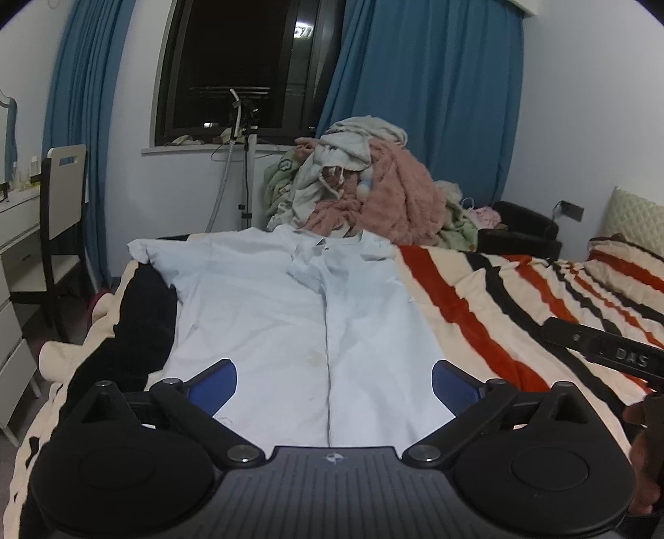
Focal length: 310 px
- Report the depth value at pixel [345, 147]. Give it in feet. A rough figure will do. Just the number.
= 4
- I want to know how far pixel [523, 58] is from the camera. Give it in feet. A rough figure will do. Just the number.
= 5
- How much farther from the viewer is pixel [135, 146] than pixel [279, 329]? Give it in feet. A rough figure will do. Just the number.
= 3
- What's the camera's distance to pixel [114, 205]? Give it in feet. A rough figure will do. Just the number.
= 5
